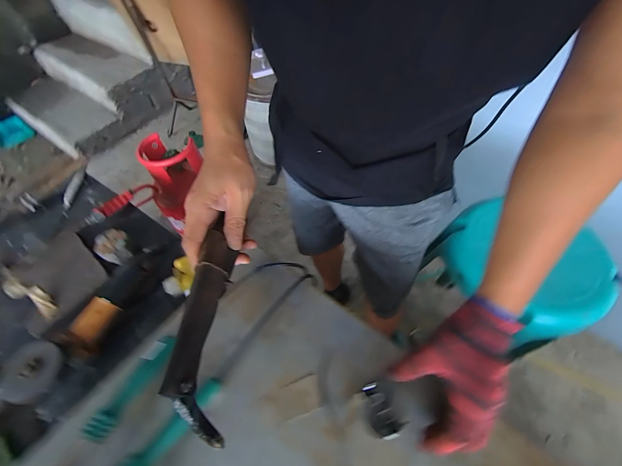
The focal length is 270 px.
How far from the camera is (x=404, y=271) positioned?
0.586 metres

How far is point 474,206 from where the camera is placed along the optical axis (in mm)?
585

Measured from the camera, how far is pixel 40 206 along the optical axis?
812 mm

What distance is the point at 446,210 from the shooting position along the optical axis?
0.525m

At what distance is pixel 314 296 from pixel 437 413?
0.214 m

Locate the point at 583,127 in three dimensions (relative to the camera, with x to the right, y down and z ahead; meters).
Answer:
(0.253, -0.098, 0.252)

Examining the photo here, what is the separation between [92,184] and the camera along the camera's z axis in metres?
0.856

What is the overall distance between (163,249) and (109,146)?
5.695 ft

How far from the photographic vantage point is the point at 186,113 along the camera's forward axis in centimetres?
205.9

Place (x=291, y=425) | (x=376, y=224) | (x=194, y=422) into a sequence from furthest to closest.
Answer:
(x=376, y=224), (x=291, y=425), (x=194, y=422)

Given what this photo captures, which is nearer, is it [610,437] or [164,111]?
[610,437]

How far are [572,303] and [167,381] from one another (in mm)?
627

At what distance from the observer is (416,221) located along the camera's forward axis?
0.509m

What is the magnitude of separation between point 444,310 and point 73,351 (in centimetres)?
115.8

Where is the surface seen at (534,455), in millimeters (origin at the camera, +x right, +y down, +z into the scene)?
(263, 262, 320)

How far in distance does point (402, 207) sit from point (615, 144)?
280 mm

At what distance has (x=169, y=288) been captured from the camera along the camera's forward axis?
591mm

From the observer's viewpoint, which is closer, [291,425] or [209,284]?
[209,284]

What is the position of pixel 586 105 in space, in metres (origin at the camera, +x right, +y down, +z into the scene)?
(0.254, -0.118, 0.251)

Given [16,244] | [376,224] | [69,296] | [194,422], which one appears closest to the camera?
[194,422]

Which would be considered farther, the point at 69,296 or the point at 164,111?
the point at 164,111

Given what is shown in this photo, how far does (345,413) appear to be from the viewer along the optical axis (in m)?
0.339

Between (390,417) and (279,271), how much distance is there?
0.253 m
